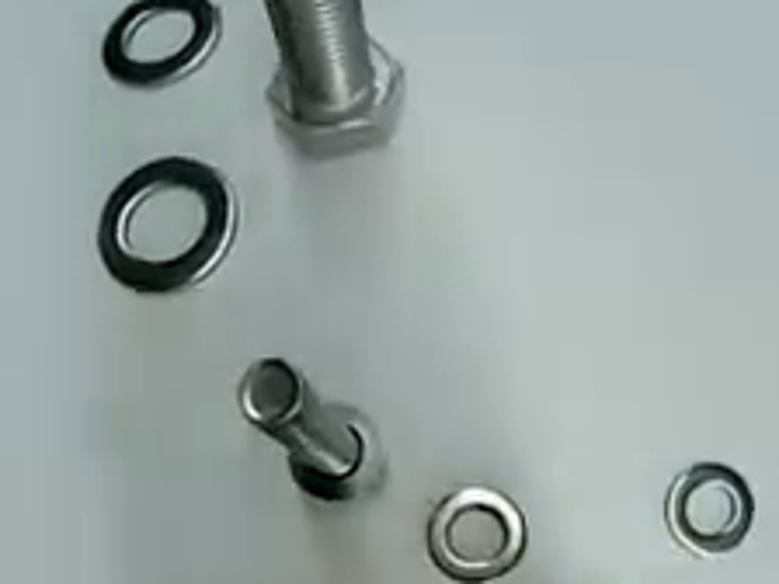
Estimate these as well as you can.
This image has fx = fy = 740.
**Question:** What's the grasp width for the small metal washer at pixel (471, 498)? No need to be exact. Use a full sentence.
**Answer:** To grasp the small metal washer at pixel (471, 498), the gripper must open about 0.02 meters.

